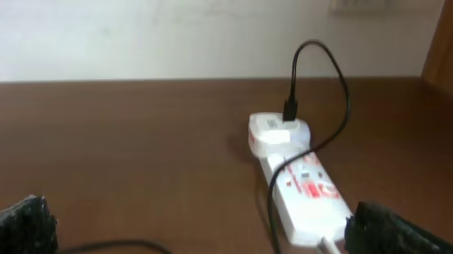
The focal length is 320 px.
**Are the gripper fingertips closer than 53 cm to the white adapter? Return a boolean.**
True

